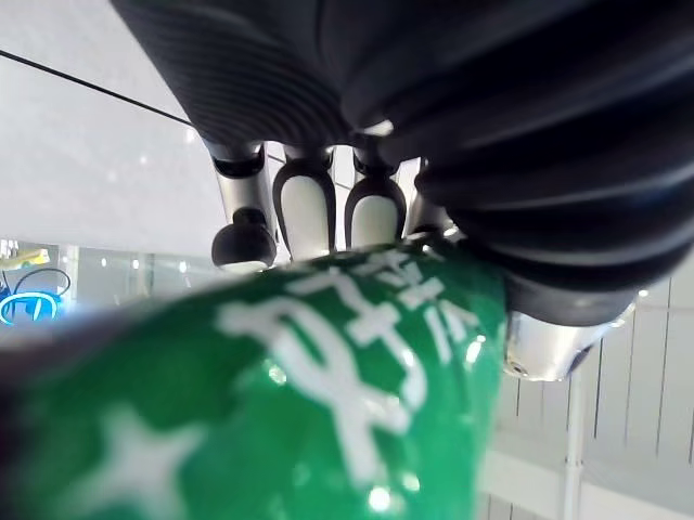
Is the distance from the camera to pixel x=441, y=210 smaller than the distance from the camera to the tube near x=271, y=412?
no
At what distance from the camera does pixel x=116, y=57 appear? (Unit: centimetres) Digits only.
43.3
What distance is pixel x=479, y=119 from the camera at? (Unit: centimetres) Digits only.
5.5
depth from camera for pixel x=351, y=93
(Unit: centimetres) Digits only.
6.5
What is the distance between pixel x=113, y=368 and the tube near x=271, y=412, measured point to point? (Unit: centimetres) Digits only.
2.0
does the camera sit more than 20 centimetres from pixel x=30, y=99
yes
